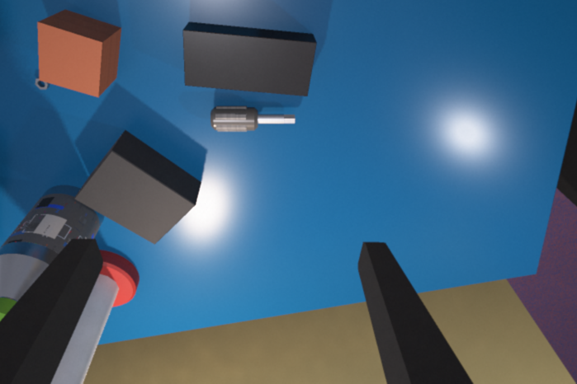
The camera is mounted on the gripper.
Tell me the sideways offset of the box at 139,189 relative to the end effector. A rough figure will do. Say it as you would aloud. Answer: Left ten centimetres
Tell me the sideways offset of the nut at 40,84 relative to the end effector. A rough figure will do. Say it as you would aloud. Answer: Left eighteen centimetres
Tell me the sideways offset of the block at 78,52 relative to the end effector. A rough figure will do. Say it as you would aloud. Answer: Left twelve centimetres
